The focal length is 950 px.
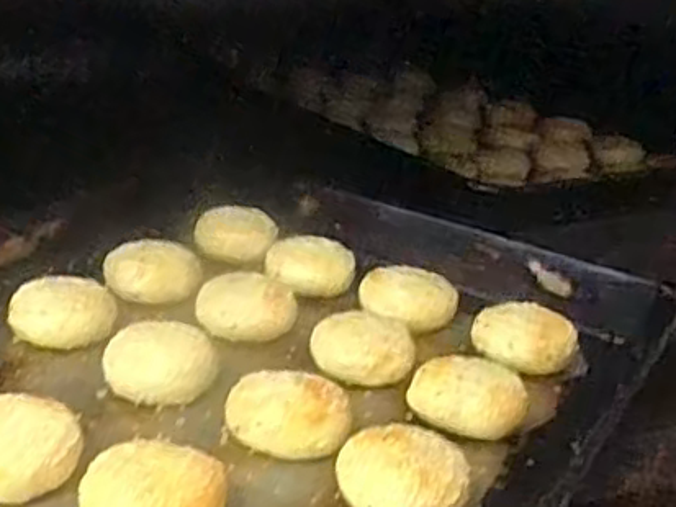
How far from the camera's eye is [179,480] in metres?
0.409

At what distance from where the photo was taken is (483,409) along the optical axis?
1.651 ft

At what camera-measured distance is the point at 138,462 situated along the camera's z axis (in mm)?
415

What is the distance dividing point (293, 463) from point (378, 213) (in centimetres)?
29.6

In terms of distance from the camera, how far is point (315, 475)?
463mm

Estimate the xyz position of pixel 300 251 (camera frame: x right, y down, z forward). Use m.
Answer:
(-0.027, -0.002, 0.682)

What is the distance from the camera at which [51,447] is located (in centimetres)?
43.5

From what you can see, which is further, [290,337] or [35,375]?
[290,337]

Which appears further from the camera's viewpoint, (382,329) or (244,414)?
(382,329)

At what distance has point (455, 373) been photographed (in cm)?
51.8

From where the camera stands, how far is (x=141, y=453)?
0.419 metres

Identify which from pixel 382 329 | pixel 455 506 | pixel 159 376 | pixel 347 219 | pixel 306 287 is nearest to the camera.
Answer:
pixel 455 506

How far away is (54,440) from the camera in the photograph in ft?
1.437

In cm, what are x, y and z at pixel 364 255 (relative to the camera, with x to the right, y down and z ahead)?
(2.0, 0.2, 72.2)

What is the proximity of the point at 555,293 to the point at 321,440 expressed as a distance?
251mm

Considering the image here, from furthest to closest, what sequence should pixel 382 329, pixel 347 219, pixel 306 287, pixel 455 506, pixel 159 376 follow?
pixel 347 219 → pixel 306 287 → pixel 382 329 → pixel 159 376 → pixel 455 506

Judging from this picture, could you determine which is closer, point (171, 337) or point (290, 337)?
point (171, 337)

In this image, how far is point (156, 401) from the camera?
51.0 centimetres

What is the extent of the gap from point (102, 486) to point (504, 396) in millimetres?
217

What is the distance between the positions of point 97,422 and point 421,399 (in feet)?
0.572

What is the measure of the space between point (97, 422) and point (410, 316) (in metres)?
0.214

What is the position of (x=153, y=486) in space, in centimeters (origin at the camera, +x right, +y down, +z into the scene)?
(-8.0, 10.0, 40.7)

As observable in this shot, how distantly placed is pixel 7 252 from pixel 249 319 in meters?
0.173
